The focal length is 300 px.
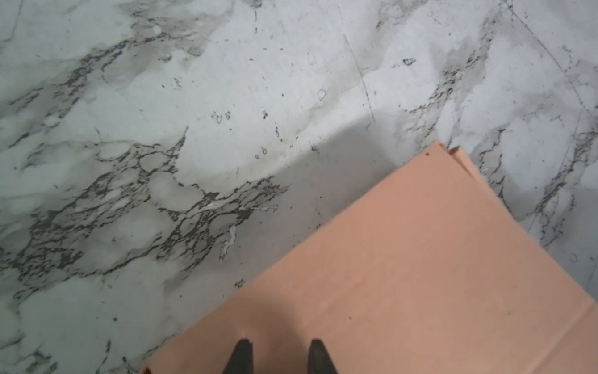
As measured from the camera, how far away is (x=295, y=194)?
15.8 cm

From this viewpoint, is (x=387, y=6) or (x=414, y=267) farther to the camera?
(x=387, y=6)

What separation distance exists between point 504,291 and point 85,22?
0.715 feet

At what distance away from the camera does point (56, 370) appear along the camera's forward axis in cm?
11.7

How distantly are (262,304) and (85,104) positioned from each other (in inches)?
4.80

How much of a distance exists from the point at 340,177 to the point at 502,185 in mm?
107

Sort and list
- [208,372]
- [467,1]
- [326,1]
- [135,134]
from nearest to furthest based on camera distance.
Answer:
1. [208,372]
2. [135,134]
3. [326,1]
4. [467,1]

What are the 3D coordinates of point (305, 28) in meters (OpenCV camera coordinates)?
(0.003, -0.088, 0.178)

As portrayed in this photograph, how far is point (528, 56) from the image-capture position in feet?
0.730

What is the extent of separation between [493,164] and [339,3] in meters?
0.134

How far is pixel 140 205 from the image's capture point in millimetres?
137

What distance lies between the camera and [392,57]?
0.191 meters

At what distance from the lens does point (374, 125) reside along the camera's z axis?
0.586 ft

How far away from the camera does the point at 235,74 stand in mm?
161

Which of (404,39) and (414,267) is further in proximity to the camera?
(404,39)

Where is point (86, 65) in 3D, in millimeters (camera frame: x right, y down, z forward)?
(-105, -56, 141)

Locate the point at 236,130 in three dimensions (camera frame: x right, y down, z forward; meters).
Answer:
(-0.033, -0.027, 0.156)

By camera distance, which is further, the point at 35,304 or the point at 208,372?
the point at 35,304

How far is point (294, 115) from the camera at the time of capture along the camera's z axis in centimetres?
16.6

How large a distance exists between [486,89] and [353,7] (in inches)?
3.98

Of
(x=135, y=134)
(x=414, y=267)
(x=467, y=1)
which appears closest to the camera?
(x=414, y=267)

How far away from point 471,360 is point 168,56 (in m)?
0.180

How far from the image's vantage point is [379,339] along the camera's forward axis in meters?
0.105
